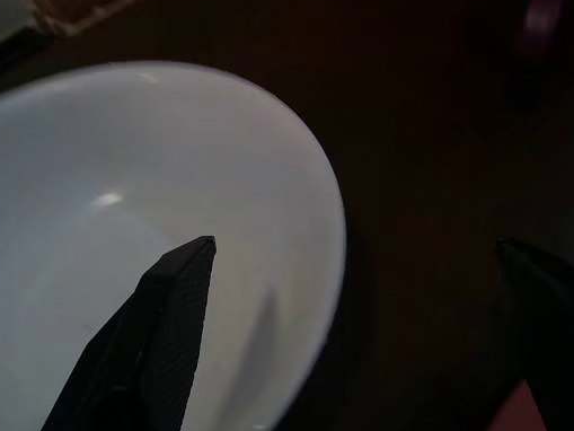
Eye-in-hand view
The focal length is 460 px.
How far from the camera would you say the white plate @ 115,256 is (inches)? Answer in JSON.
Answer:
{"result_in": 7.3}
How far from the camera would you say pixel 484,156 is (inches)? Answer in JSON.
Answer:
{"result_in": 7.9}
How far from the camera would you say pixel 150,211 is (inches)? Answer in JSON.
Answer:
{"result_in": 7.6}
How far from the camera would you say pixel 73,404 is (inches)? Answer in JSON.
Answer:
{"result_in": 2.9}
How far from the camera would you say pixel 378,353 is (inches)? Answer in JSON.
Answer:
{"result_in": 6.3}
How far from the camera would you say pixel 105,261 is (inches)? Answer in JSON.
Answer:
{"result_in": 7.2}
